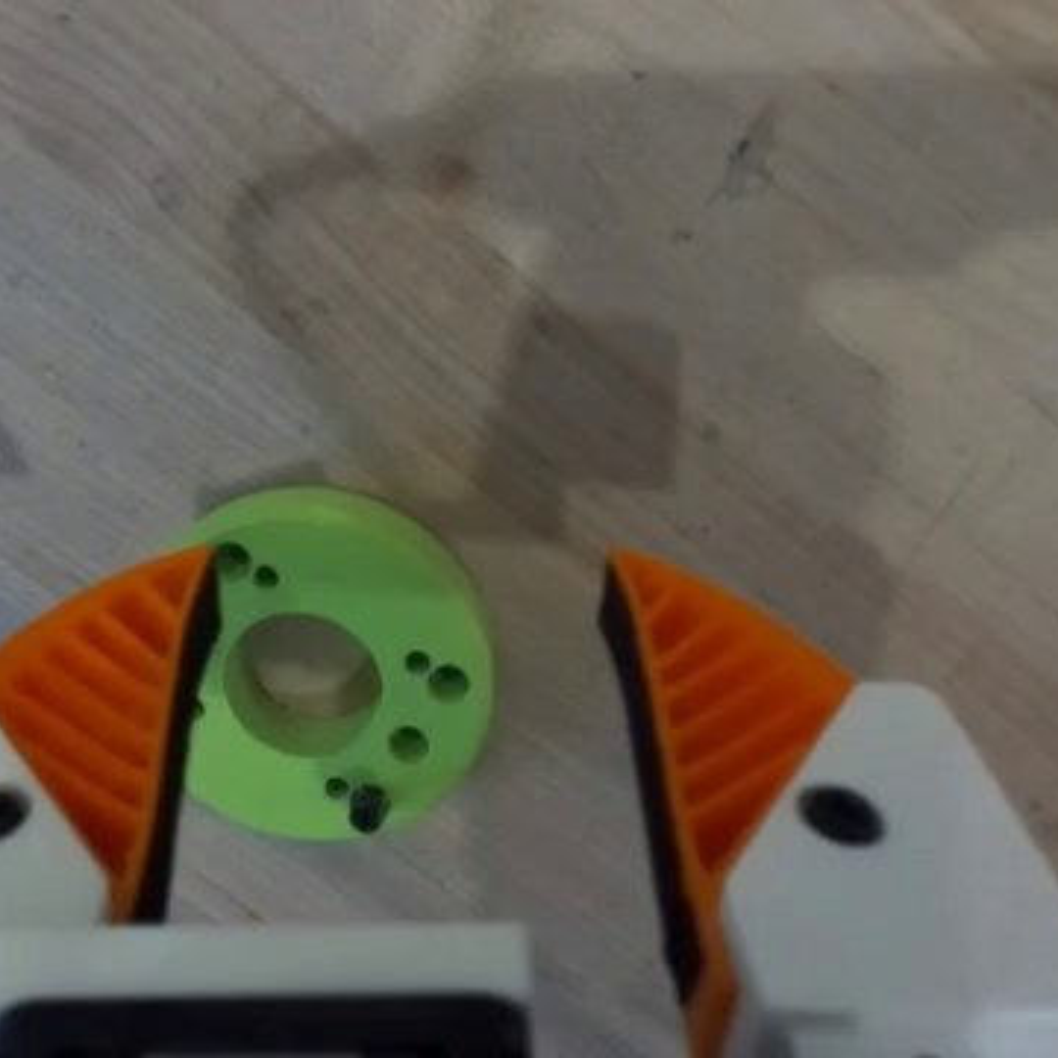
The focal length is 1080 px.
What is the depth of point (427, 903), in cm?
29.8
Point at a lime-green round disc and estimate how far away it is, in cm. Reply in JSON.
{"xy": [321, 556], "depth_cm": 24.8}
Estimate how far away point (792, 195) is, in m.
0.23
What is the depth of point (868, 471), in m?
0.25
